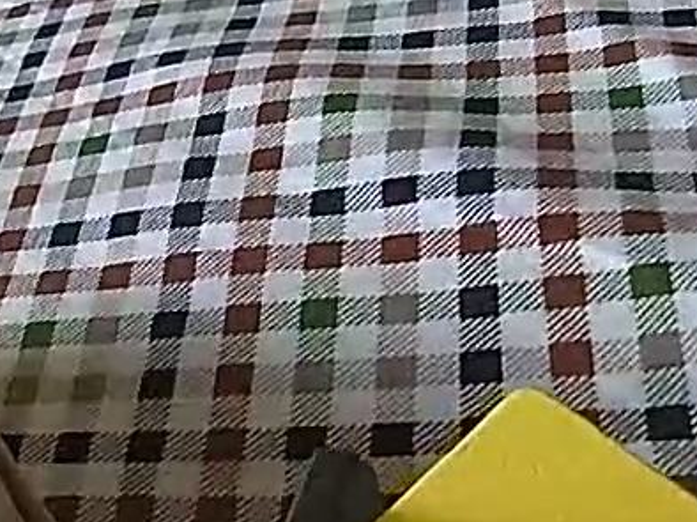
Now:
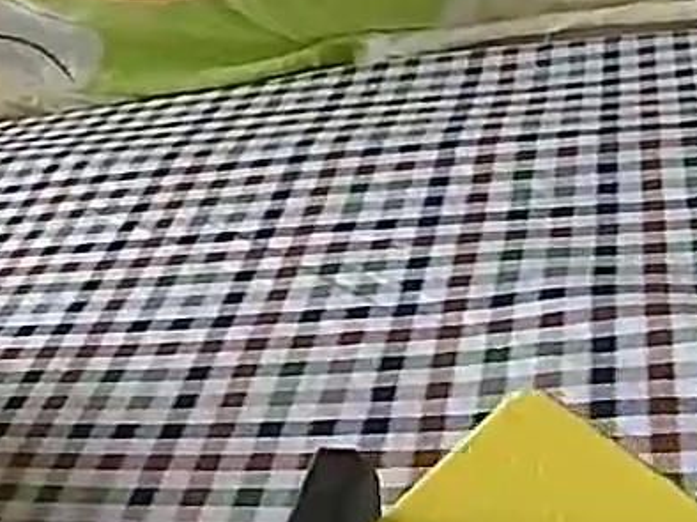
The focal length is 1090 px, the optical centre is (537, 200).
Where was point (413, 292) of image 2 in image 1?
[32, 69]
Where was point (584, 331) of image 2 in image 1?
[193, 109]
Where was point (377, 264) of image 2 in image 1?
[8, 37]
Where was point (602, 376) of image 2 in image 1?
[198, 169]
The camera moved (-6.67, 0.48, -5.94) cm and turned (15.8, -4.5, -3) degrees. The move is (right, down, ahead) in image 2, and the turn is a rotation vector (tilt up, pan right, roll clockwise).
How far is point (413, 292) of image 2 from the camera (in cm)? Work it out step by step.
In image 1: (32, 69)
Lens distortion: too large to triangulate
Depth ≈ 30.9 cm
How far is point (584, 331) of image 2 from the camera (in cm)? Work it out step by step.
In image 1: (193, 109)
Lens distortion: too large to triangulate
Depth ≈ 27.9 cm
